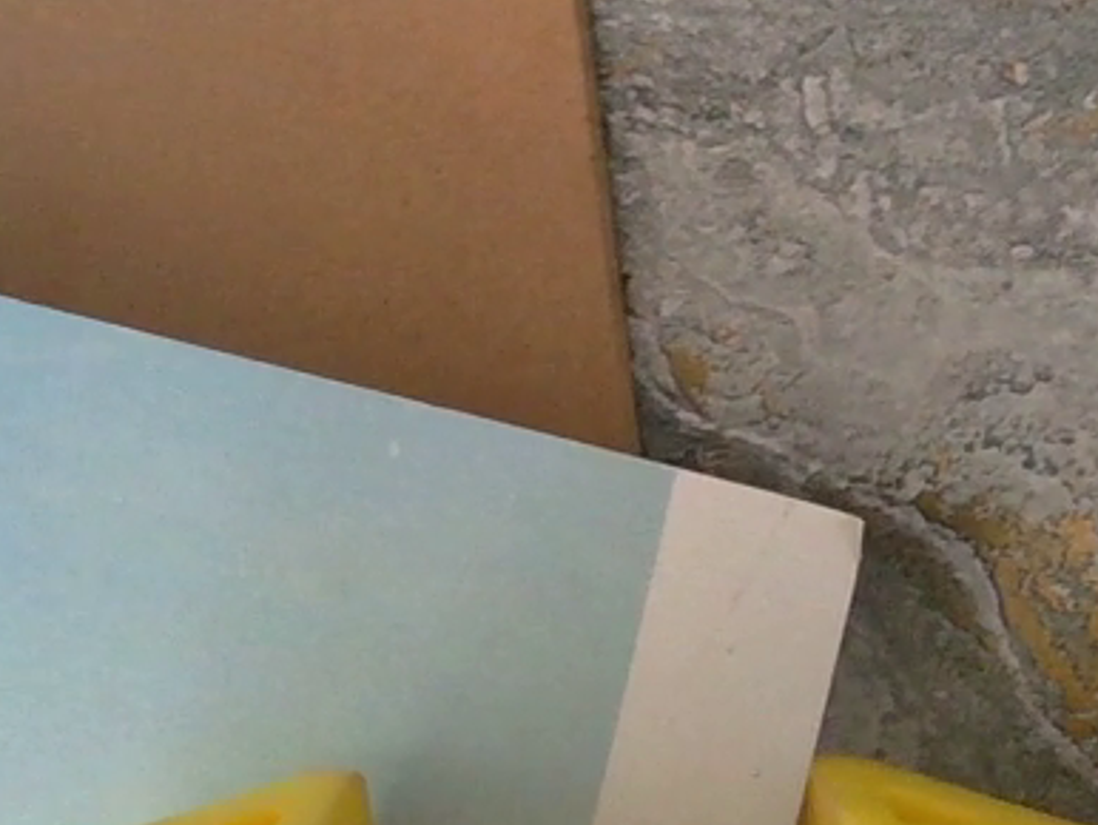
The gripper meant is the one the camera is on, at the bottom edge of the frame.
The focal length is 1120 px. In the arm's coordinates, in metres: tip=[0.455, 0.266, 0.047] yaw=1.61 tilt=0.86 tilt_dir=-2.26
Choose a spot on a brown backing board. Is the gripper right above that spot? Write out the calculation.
Brown backing board: at (163, 24)
Where the gripper would land: (621, 803)
Offset right in the image: about -0.098 m
Offset up in the image: about 0.104 m
Image right, in the arm's axes = (cos(yaw), sin(yaw)) = (cos(1.61), sin(1.61)) = (-0.039, 0.999)
Image up, in the arm's axes = (-sin(yaw), cos(yaw)) = (-0.999, -0.039)
Move = offset right * image right + offset up * image up = -0.098 * (-0.039, 0.999) + 0.104 * (-0.999, -0.039) = (-0.100, -0.102) m
Goal = tip + move = (0.455, 0.266) + (-0.100, -0.102) = (0.355, 0.164) m
Length of the move = sqrt((-0.100)^2 + (-0.102)^2) = 0.143 m
Lined up (within 0.02 m)? 0.143 >= 0.02, so no
